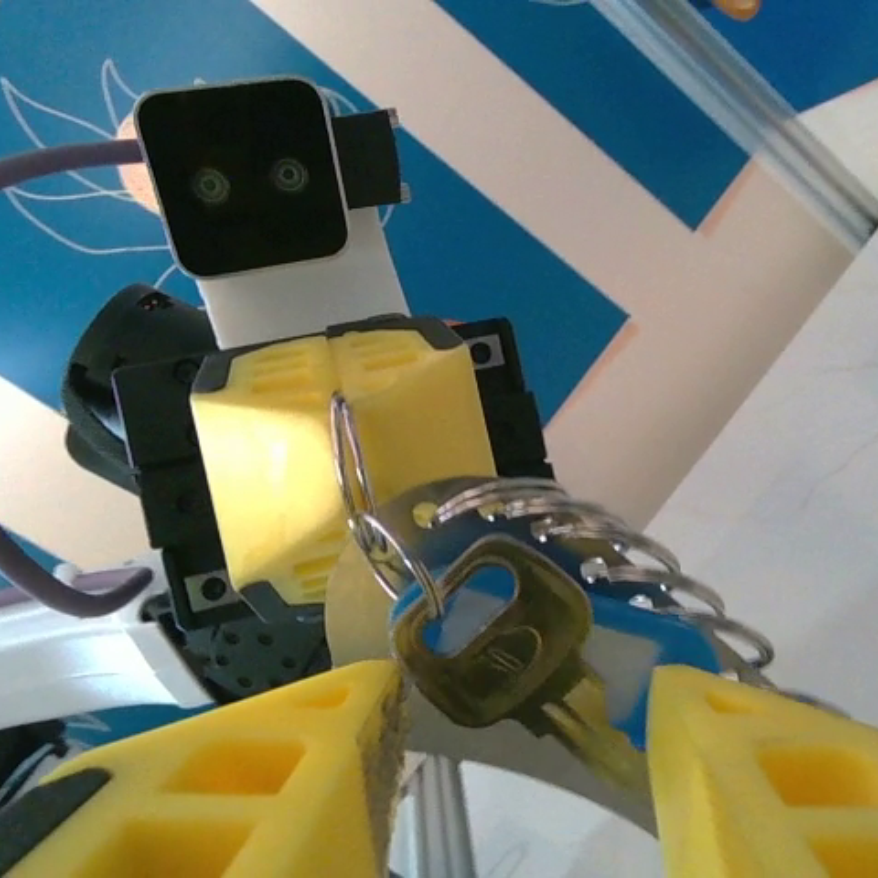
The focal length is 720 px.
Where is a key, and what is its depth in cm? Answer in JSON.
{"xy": [518, 668], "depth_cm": 9.6}
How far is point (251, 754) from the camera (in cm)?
7.2
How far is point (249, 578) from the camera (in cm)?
12.2
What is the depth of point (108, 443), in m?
0.25
